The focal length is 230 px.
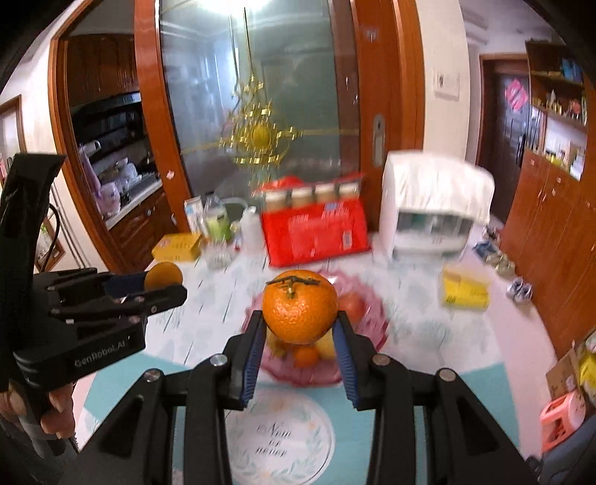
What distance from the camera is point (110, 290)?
0.13 metres

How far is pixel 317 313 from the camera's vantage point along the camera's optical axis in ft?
0.34

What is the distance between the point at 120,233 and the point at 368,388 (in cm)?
168.6

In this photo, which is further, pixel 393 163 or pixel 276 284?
pixel 393 163

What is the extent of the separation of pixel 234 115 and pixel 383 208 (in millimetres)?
533

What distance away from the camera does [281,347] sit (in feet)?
1.28

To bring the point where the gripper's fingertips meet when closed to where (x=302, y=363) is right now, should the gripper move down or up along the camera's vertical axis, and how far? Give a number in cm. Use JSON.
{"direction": "down", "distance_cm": 15.3}

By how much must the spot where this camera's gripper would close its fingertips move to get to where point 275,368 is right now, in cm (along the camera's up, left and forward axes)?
(-15.1, 4.0, 22.0)

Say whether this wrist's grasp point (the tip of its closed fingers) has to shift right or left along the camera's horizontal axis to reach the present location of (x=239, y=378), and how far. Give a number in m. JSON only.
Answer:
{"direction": "left", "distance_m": 0.023}

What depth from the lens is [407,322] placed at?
1.495 ft

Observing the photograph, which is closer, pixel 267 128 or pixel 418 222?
pixel 418 222

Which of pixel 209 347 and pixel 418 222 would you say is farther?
pixel 418 222

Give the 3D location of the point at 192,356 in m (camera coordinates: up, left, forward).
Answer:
(-0.222, 0.237, 0.431)

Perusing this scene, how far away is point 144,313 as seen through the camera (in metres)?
0.12

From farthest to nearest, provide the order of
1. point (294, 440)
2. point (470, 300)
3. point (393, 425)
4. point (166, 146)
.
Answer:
point (166, 146)
point (470, 300)
point (294, 440)
point (393, 425)

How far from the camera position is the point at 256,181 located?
0.73 metres

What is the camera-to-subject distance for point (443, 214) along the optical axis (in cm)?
48.7

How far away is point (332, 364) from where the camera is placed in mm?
383

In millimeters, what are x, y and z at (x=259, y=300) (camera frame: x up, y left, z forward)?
(-92, 83, 471)

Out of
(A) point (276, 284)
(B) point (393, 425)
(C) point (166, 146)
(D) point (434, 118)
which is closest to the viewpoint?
(B) point (393, 425)

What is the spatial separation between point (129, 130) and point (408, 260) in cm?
262.7

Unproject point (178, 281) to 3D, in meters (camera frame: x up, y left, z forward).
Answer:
(-0.020, 0.098, 0.166)

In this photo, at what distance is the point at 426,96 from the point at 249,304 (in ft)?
2.44

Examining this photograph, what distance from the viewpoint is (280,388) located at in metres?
0.37

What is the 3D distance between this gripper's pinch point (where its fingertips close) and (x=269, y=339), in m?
0.30

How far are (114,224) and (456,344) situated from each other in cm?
178.3

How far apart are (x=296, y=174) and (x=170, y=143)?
462 millimetres
